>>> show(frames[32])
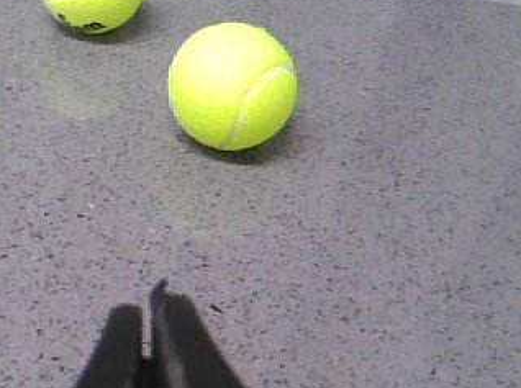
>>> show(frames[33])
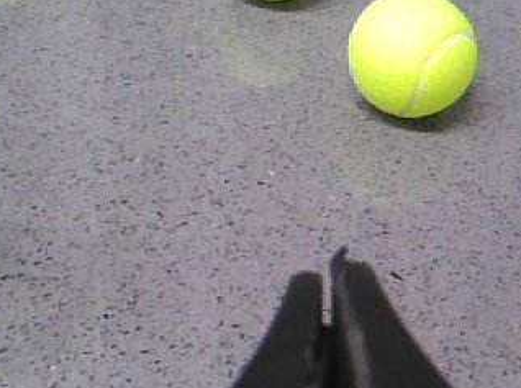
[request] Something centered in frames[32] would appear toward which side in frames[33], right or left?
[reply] Right.
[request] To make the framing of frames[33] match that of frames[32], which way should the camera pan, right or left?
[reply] Right.
